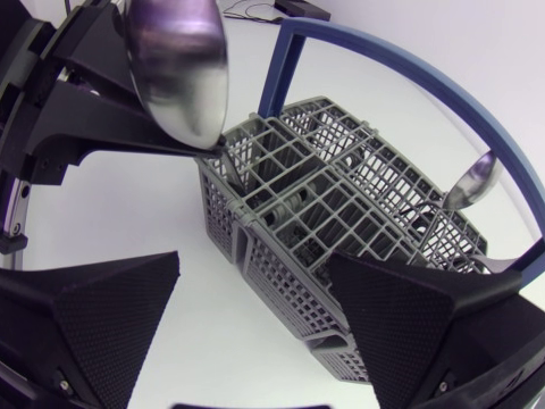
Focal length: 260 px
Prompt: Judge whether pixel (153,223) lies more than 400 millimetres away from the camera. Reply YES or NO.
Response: NO

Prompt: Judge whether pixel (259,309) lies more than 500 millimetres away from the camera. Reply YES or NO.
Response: NO

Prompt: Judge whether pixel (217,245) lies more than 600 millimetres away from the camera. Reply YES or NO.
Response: NO

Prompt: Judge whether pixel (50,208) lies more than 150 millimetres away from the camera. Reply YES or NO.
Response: YES

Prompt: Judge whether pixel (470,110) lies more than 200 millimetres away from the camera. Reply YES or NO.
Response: NO

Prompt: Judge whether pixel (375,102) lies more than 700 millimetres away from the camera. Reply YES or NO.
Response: NO

